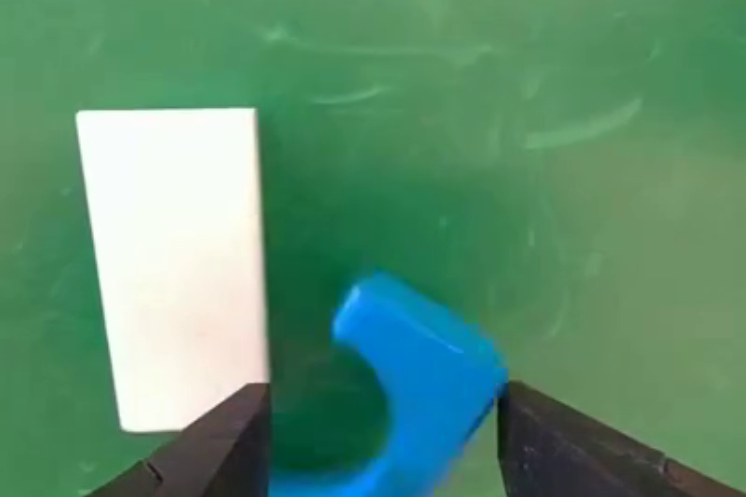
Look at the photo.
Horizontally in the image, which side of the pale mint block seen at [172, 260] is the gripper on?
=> right
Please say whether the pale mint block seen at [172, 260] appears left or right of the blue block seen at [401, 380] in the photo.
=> left
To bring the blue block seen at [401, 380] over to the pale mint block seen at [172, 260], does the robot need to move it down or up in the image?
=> up
